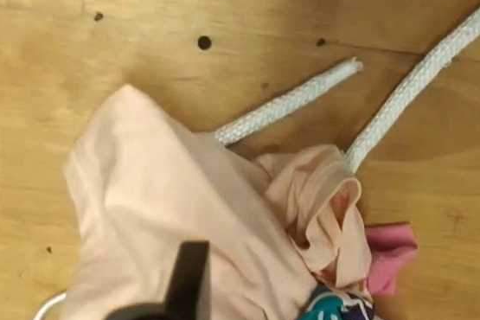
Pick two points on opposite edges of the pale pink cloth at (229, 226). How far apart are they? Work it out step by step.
Actual span ≈ 17.9 cm
Edges: (77, 213), (365, 239)
Span in pixels = √((365 - 77)² + (239 - 213)²) = 289 px
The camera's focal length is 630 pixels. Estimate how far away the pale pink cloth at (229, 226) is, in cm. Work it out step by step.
Depth = focal length · actual span / span in pixels = 630 · 17.9 / 289 = 39.0 cm
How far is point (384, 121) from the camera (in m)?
0.435
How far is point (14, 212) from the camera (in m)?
0.434
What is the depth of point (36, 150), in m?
0.427
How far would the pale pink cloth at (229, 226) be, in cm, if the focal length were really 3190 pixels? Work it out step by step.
Depth = focal length · actual span / span in pixels = 3190 · 17.9 / 289 = 197.6 cm
